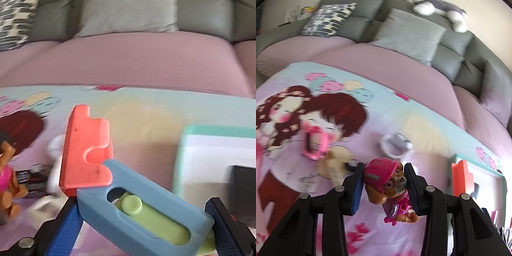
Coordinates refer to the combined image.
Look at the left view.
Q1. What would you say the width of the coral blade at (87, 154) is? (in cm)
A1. 3 centimeters

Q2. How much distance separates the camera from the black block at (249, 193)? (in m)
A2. 0.17 meters

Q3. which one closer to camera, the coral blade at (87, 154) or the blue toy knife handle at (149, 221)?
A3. The blue toy knife handle

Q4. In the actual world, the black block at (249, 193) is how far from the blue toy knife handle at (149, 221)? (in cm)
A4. 12 centimeters

